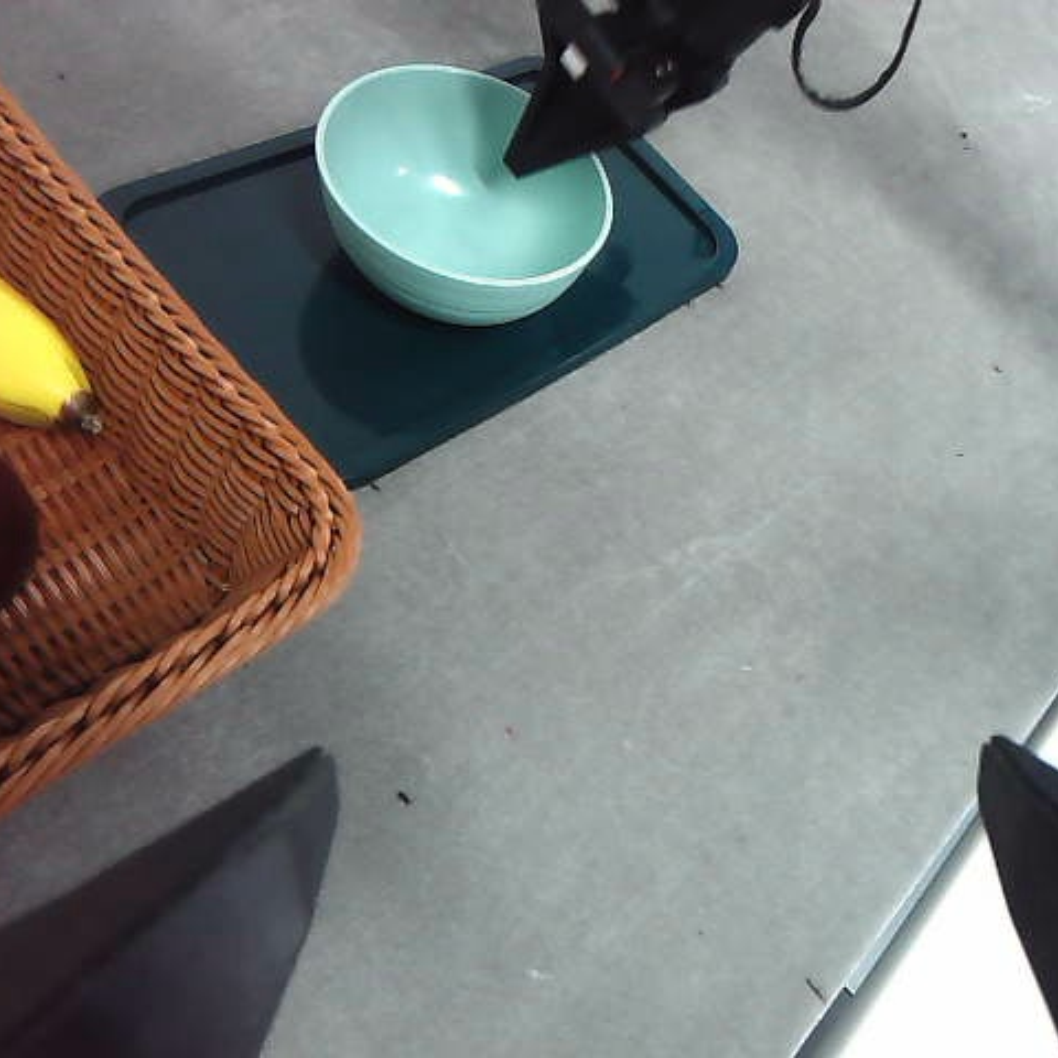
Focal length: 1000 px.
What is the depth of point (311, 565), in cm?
30.4
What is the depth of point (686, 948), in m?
0.349
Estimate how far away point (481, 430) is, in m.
0.424
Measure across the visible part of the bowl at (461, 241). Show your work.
Actual size: about 12.0 cm
Opposite edges: (342, 91), (562, 291)
Apparent size = sqrt((562 - 342)^2 + (291 - 91)^2) = 297 px
